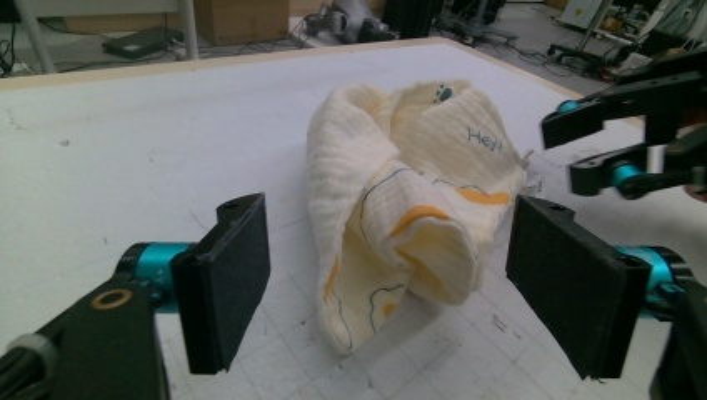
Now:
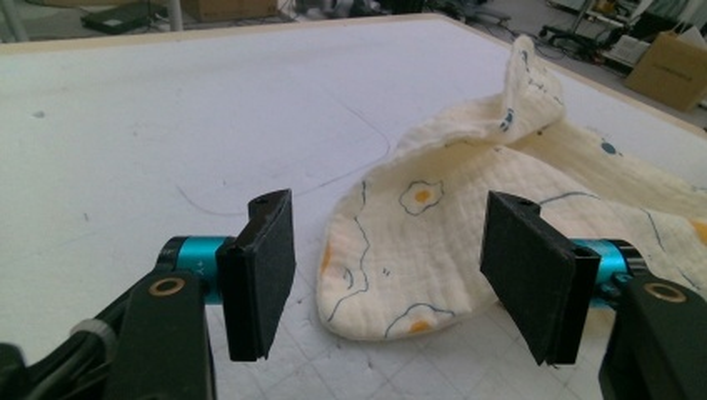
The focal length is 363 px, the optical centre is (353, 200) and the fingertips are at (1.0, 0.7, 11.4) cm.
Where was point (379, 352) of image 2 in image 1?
[379, 372]
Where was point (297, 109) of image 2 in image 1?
[304, 135]
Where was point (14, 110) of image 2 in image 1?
[42, 140]
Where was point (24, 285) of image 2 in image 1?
[48, 305]
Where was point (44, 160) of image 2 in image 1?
[68, 187]
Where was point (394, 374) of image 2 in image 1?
[393, 394]
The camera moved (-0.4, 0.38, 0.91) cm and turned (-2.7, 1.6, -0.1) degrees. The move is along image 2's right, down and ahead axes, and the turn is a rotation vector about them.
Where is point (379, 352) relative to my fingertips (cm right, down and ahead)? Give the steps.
In image 1: (379, 372)
Lens distortion: small
Without the rotation = (379, 372) rotated by (2.7, -1.6, 0.1) degrees = (368, 351)
Parallax in x = 368 − 379 = -11 px
Pixels from centre = 368 − 353 = 15 px
Depth = (focal length × move right − pixels from centre × move ahead) ÷ parallax = (363 × (-0.4) − 15 × 0.91) ÷ (-11) = (-145.2 − 13.65) ÷ (-11) = -158.85 ÷ (-11) = 14.4 cm
Right of the camera = (x − centre x) × depth ÷ focal length = (379 − 353) × 14.4 ÷ 363 = 1.0 cm
Down from the camera = (y − centre y) × depth ÷ focal length = (352 − 200) × 14.4 ÷ 363 = 6.0 cm
Offset = (right, down, depth) − fingertips = (1.0, 6.0, 14.4) − (1.0, 0.7, 11.4) = (0.0, 5.3, 3.0) cm
If I closed now, would that point be between the fingertips? no
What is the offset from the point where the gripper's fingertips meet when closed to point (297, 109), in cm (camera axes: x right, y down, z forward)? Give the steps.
In image 1: (304, 135)
Lens distortion: small
Without the rotation = (304, 135) rotated by (2.7, -1.6, 0.1) degrees = (293, 117)
Parallax in y = 117 − 109 = 8 px, too small to triangulate
Estimated depth ≈ 27.8 cm
Right of the camera = (x − centre x) × depth ÷ focal length = (297 − 353) × 27.8 ÷ 363 = -4.3 cm
Down from the camera = (y − centre y) × depth ÷ focal length = (109 − 200) × 27.8 ÷ 363 = -7.0 cm
Offset = (right, down, depth) − fingertips = (-4.3, -7.0, 27.8) − (1.0, 0.7, 11.4) = (-5.3, -7.7, 16.4) cm
If I closed now, would that point be between the fingertips? no
